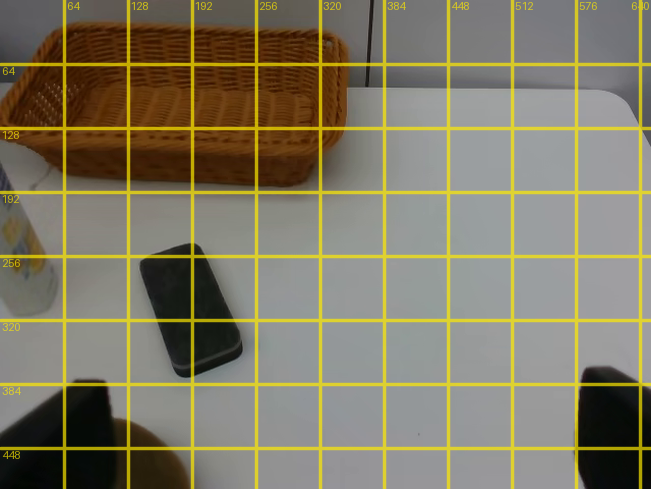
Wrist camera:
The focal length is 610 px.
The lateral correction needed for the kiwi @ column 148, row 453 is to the left.
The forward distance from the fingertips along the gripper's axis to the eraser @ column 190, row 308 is 30 centimeters.
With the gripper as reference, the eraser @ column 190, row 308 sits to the left.
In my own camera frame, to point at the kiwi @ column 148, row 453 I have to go down.
